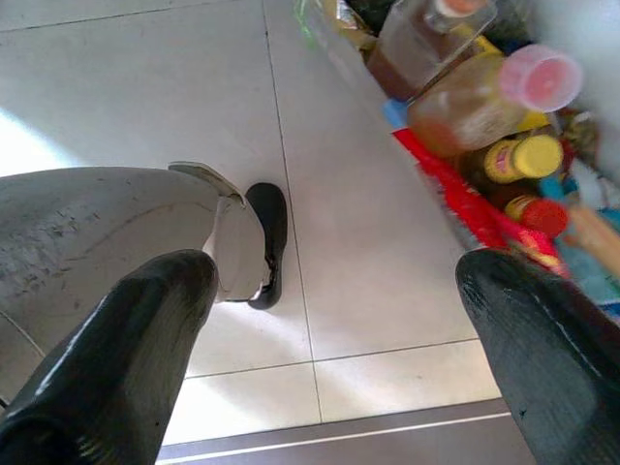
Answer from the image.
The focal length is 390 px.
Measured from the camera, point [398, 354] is 67.5 cm away.
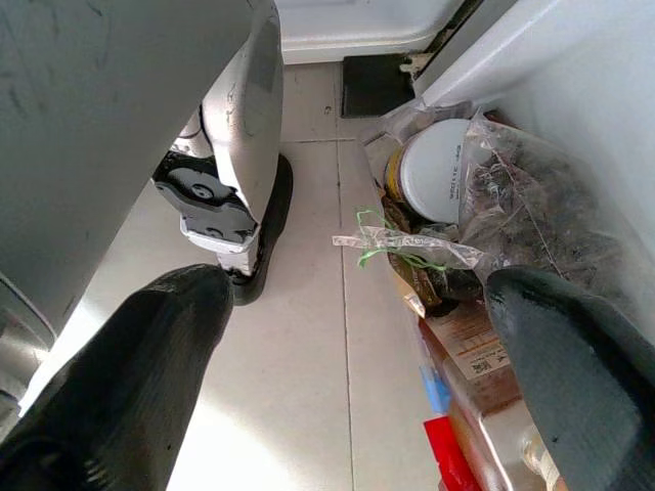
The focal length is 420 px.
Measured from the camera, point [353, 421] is 57.6 cm away.
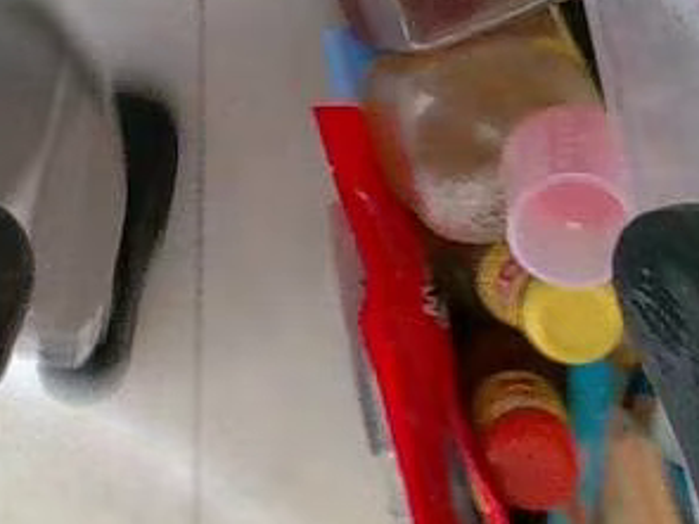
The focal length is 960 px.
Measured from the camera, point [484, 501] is 38.9 cm away.
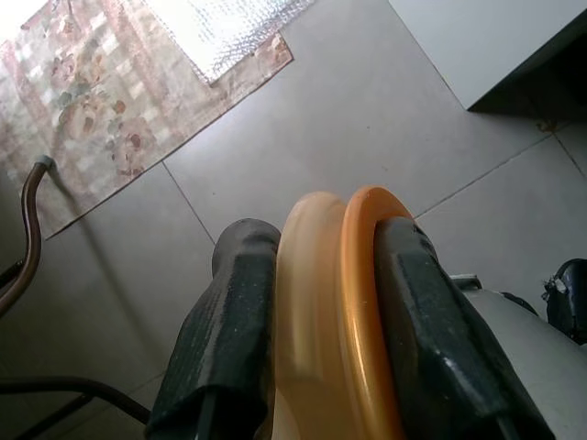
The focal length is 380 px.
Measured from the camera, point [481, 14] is 40.2 cm away.
